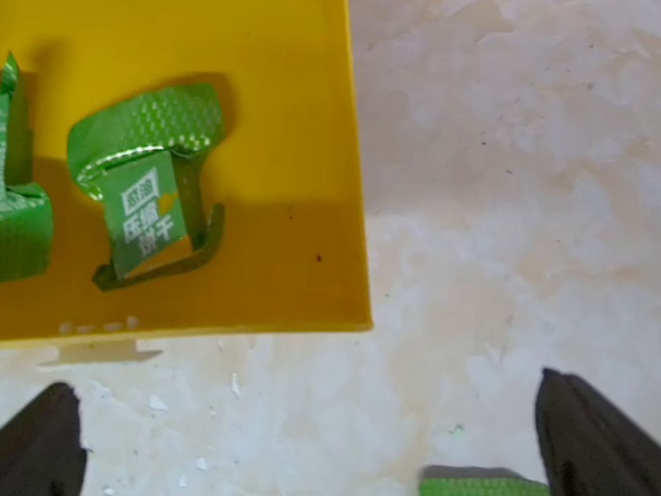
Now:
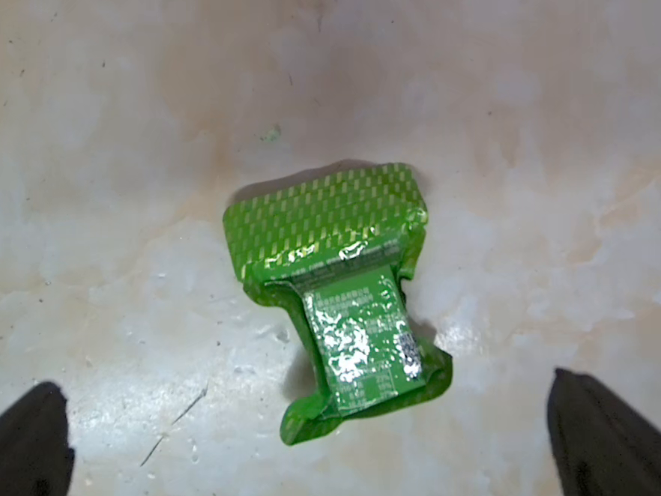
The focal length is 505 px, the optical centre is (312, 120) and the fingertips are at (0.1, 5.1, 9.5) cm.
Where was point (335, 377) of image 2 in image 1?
out of view
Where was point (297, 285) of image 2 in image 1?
out of view
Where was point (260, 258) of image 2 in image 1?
out of view
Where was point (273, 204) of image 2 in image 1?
[456, 489]
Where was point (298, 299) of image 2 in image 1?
out of view
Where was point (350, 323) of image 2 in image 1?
out of view
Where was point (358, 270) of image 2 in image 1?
out of view
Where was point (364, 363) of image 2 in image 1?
out of view
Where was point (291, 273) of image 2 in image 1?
out of view
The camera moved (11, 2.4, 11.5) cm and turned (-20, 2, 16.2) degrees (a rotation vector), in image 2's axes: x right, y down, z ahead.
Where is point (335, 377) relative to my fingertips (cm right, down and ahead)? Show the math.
Same point in image 1: out of view, so can't triangulate
Depth ≈ 16.9 cm
Right of the camera ≈ 0.8 cm
Down from the camera ≈ 8.0 cm
Offset = (right, down, depth) − fingertips = (0.8, 8.0, 16.9) − (0.1, 5.1, 9.5) = (0.7, 2.9, 7.4) cm
Would closing now pinch that exact spot? no
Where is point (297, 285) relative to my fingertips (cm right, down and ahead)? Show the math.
Same point in image 1: out of view, so can't triangulate
Depth ≈ 17.3 cm
Right of the camera ≈ -0.5 cm
Down from the camera ≈ 5.3 cm
Offset = (right, down, depth) − fingertips = (-0.5, 5.3, 17.3) − (0.1, 5.1, 9.5) = (-0.6, 0.2, 7.8) cm
Would closing now pinch that exact spot? no
